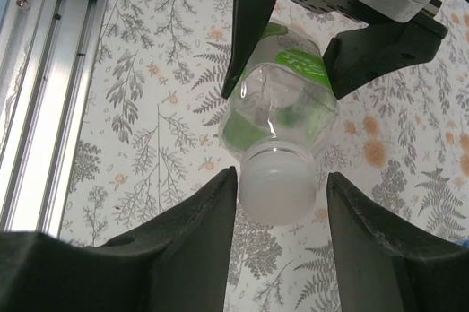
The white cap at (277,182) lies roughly 0.6 cm from the fingertips.
